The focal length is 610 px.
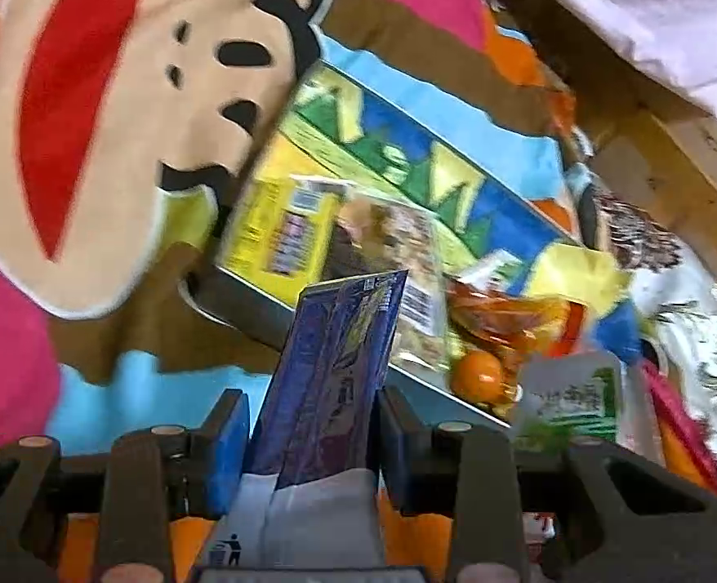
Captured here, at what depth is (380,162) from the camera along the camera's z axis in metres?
0.468

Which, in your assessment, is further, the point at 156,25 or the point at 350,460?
the point at 156,25

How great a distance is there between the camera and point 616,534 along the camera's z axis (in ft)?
0.224

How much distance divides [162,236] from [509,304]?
0.221 meters

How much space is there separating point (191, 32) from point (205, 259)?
0.510 ft

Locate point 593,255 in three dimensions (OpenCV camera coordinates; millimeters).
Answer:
(222, -31, 542)

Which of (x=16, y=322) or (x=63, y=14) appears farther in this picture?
(x=63, y=14)

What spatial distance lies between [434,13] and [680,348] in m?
0.407

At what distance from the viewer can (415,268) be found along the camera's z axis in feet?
1.208

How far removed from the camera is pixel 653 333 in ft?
1.732

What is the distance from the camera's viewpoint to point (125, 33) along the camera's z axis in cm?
30.1

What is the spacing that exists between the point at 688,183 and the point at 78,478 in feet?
2.634

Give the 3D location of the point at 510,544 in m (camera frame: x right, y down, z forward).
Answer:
(0.019, 0.031, 0.069)

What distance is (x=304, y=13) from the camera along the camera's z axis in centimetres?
45.6

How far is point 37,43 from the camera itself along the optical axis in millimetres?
265

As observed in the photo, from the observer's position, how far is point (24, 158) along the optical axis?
24.5 centimetres

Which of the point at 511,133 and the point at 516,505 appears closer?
the point at 516,505
